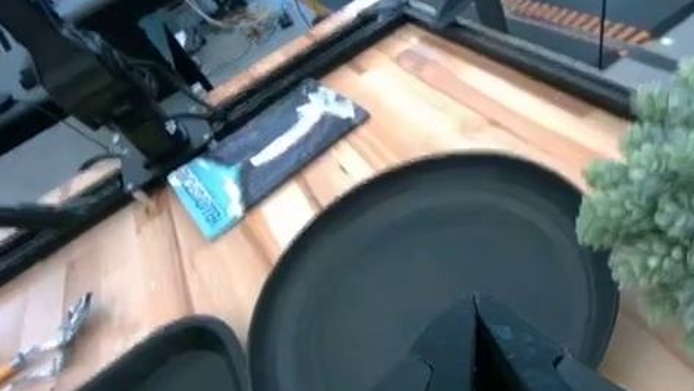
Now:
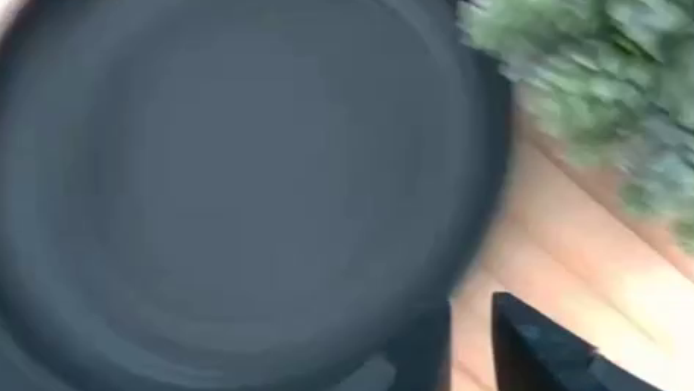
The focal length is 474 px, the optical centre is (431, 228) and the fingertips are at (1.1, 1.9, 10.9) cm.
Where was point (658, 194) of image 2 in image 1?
out of view
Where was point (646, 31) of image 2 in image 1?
[676, 229]
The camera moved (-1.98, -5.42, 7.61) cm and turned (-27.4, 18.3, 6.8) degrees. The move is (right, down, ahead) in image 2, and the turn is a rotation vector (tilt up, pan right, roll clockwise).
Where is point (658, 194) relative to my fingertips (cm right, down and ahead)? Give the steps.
Same point in image 1: out of view, so can't triangulate
Estimated depth ≈ 11.9 cm
Right of the camera = (x − centre x) × depth ÷ focal length = (658 − 431) × 11.9 ÷ 474 = 5.7 cm
Down from the camera = (y − centre y) × depth ÷ focal length = (194 − 228) × 11.9 ÷ 474 = -0.9 cm
From the fingertips = (right, down, depth) − fingertips = (5.7, -0.9, 11.9) − (1.1, 1.9, 10.9) = (4.6, -2.8, 1.0) cm
Between the fingers? no
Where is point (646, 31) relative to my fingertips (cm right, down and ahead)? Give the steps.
Same point in image 1: (676, 229)
Lens distortion: small
Corrected for the turn = (676, 229) rotated by (27.4, -18.3, -6.8) degrees = (508, -26)
Parallax in x = 508 − 646 = -138 px
Pixels from centre = 508 − 431 = 77 px
Depth = (focal length × move right − pixels from centre × move ahead) ÷ parallax = (474 × (-1.98) − 77 × 7.61) ÷ (-138) = (-938.52 − 585.97) ÷ (-138) = -1524.49 ÷ (-138) = 11.0 cm
Right of the camera = (x − centre x) × depth ÷ focal length = (646 − 431) × 11.0 ÷ 474 = 5.0 cm
Down from the camera = (y − centre y) × depth ÷ focal length = (31 − 228) × 11.0 ÷ 474 = -4.6 cm
From the fingertips = (right, down, depth) − fingertips = (5.0, -4.6, 11.0) − (1.1, 1.9, 10.9) = (3.9, -6.5, 0.1) cm
Between the fingers? no
